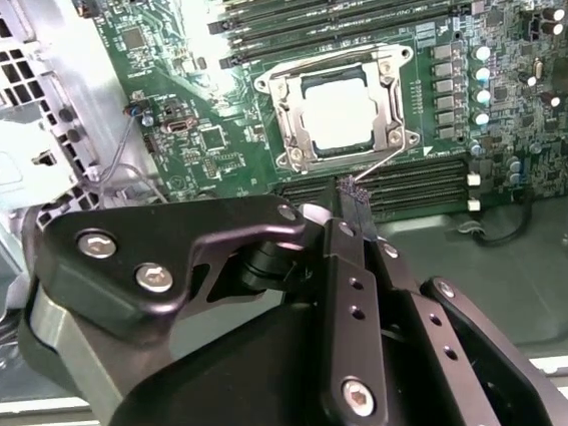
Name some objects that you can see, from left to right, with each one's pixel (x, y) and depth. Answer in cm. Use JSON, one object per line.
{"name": "black cable", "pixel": [30, 232], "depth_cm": 24.2}
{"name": "gray cable", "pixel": [108, 172], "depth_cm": 31.9}
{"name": "silver CPU socket", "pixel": [341, 107], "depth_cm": 26.0}
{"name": "black RAM slot", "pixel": [457, 195], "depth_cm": 29.3}
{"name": "silver capacitor", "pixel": [476, 148], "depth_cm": 26.7}
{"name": "black cable", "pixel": [480, 239], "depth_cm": 27.3}
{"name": "silver capacitor", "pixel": [514, 178], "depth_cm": 27.7}

